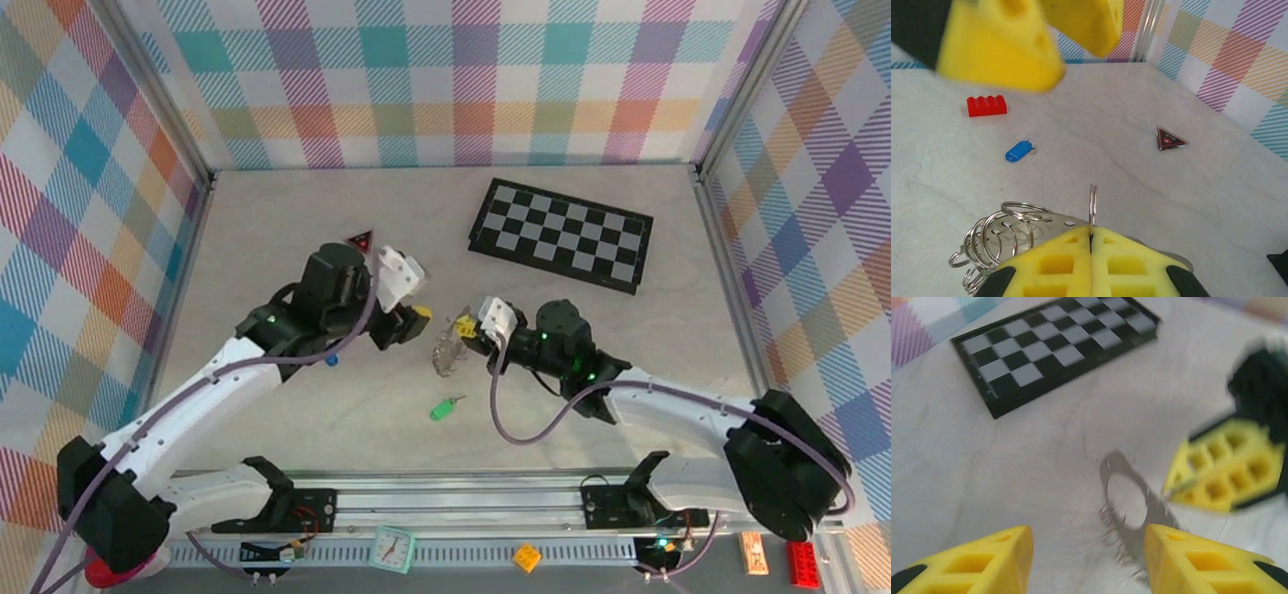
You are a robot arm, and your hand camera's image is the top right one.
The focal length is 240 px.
Along the approach axis only, how far from the fingertips to the red brick @ (986, 106)?
A) 9.0 inches B) 20.5 inches C) 13.5 inches D) 5.9 inches

C)

distance from fingertips to the red triangle @ (1171, 139)?
A) 34.1 inches B) 73.6 inches C) 15.8 inches D) 158.9 inches

C)

In this picture, the blue key @ (1020, 150) is left of the gripper or right?
A) left B) right

A)

